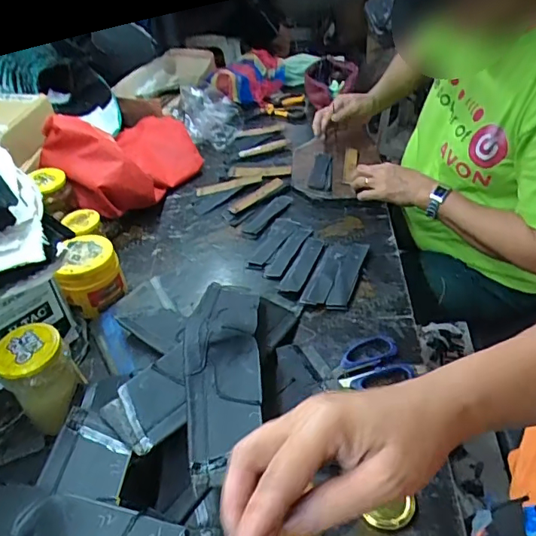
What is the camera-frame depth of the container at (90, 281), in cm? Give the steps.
Opposite edges: (71, 239), (106, 308)
Physical size parallel to the image plane ≈ 11.8 cm
Size in pixels = √((106 − 71)² + (308 − 239)²) = 77 px
Focal length ≈ 500 px
Distance from the camera = focal length × physical size / size in pixels = 500 × 11.8 / 77 = 76.6 cm
